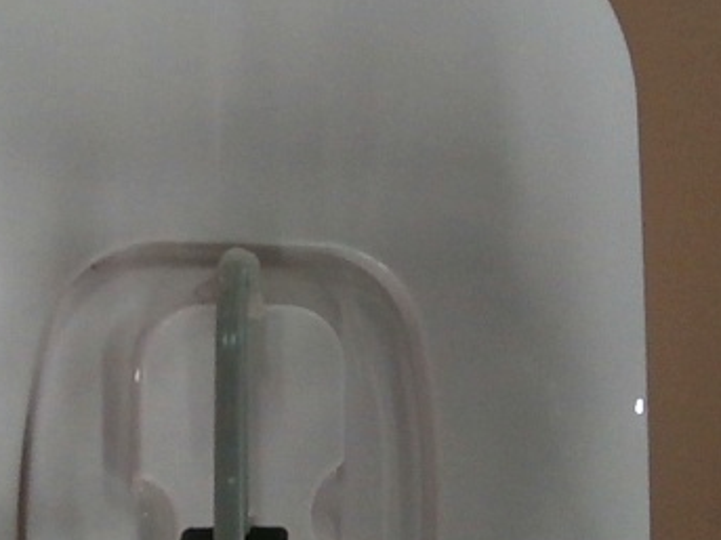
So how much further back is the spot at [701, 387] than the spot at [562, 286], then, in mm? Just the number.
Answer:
214
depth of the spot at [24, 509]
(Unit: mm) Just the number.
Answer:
179
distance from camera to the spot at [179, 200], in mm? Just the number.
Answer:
200
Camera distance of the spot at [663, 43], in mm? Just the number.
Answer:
436
